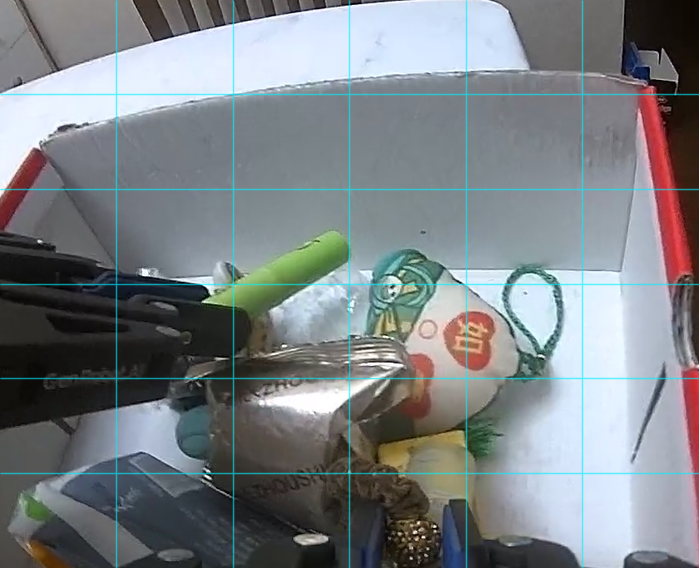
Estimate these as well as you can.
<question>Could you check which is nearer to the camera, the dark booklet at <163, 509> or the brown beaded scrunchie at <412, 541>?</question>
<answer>the brown beaded scrunchie</answer>
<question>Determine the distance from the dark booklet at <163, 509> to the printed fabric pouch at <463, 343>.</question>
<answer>130 mm</answer>
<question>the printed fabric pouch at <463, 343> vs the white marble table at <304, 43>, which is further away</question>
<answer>the white marble table</answer>
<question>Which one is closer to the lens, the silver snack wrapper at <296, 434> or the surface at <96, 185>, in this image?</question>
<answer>the silver snack wrapper at <296, 434></answer>
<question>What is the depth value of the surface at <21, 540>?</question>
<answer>203 mm</answer>
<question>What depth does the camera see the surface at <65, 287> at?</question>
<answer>205 mm</answer>
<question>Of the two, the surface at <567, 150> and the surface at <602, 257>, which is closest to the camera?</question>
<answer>the surface at <567, 150></answer>
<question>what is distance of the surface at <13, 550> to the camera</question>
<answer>244 mm</answer>
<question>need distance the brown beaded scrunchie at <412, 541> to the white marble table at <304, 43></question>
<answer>458 mm</answer>
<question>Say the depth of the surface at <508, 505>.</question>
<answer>223 mm</answer>
